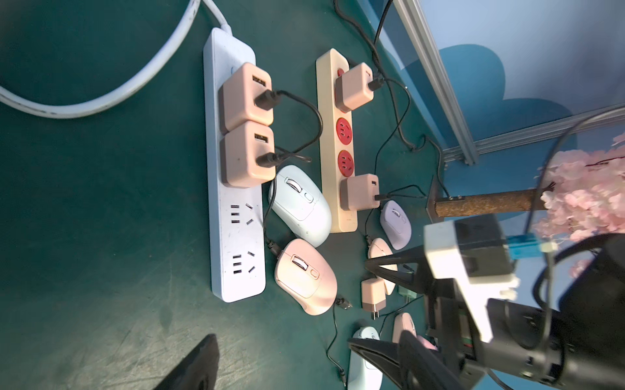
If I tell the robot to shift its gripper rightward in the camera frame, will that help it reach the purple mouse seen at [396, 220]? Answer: yes
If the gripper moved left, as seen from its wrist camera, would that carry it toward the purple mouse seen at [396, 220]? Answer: no
